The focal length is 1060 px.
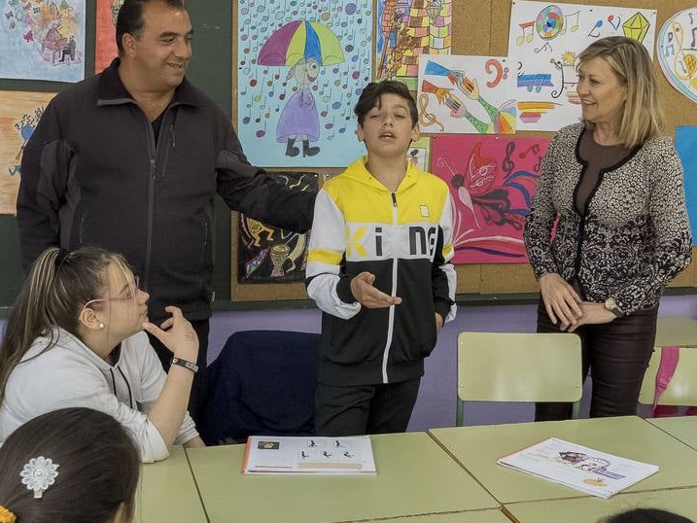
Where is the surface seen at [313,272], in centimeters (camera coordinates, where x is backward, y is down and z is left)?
(-285, 3, 9)

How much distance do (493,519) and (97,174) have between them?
1.58 m

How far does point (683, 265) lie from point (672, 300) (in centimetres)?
146

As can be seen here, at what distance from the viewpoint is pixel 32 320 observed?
233cm

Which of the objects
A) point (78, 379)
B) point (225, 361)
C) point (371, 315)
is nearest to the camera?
point (78, 379)

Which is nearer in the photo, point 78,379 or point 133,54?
point 78,379

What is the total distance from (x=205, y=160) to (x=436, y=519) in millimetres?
1469

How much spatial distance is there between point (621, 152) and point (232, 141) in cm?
116

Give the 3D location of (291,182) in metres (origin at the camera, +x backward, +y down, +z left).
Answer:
(-3.83, -0.28, 0.20)

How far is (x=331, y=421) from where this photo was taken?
288cm

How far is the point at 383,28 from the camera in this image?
383 centimetres

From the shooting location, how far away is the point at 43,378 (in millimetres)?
2237

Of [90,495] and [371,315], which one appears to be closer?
[90,495]

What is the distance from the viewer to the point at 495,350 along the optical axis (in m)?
3.08

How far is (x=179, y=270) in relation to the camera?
10.2 ft

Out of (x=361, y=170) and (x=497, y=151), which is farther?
(x=497, y=151)

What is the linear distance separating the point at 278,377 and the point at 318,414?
0.57 metres

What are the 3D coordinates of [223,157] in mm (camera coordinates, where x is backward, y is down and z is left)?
(-3190, -305, 371)

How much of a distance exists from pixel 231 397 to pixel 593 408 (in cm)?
115

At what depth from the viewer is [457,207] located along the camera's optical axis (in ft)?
13.2

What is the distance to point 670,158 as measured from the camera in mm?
3018

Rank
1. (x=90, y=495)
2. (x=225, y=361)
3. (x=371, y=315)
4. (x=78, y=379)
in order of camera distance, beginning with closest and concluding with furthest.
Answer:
(x=90, y=495)
(x=78, y=379)
(x=371, y=315)
(x=225, y=361)

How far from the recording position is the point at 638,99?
3.00 meters
